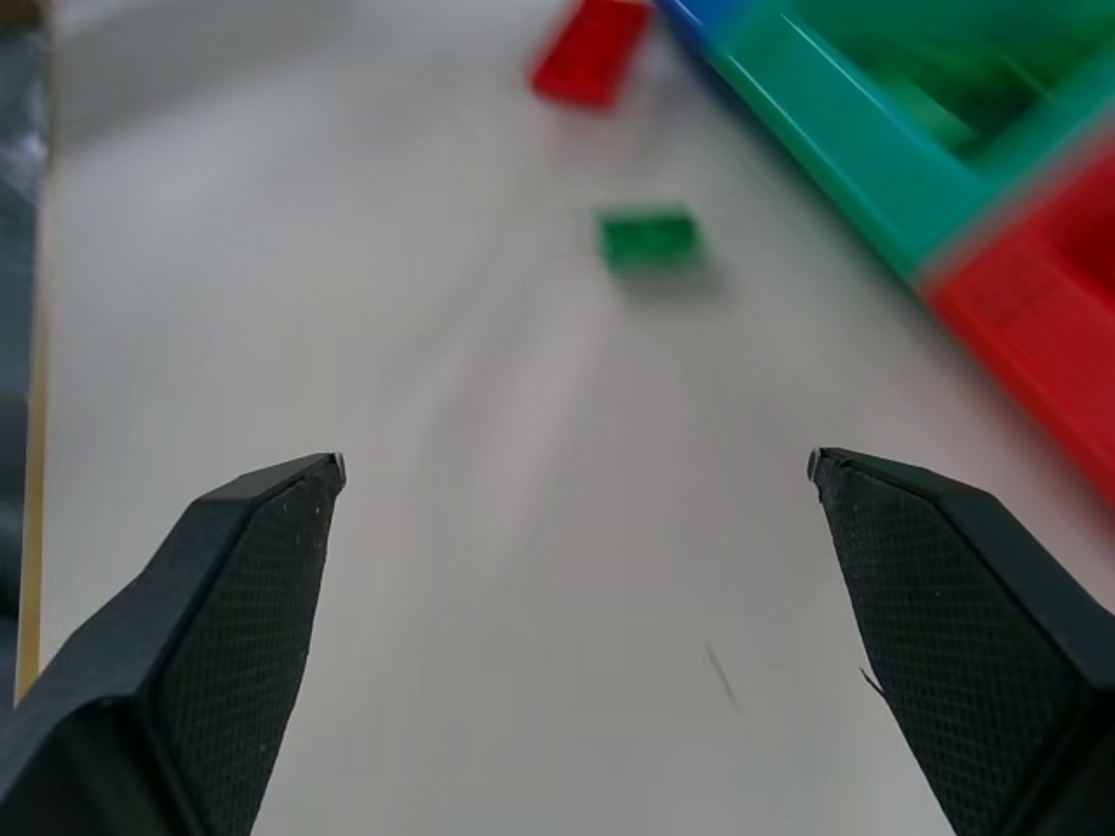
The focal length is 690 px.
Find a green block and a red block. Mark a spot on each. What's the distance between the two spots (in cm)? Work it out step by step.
Green block: pixel (640, 239), depth ≈ 21.9 cm
Red block: pixel (582, 70), depth ≈ 26.7 cm
Gap across the image ≈ 8.0 cm
Depth gap = 26.7 - 21.9 = 4.8 cm
Distance = sqrt(gap across the image^2 + depth gap^2) = sqrt(8.0^2 + 4.8^2) = 9.3 cm
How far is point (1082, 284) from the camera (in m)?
0.162
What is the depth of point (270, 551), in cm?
7.6
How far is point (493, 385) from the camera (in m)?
0.207
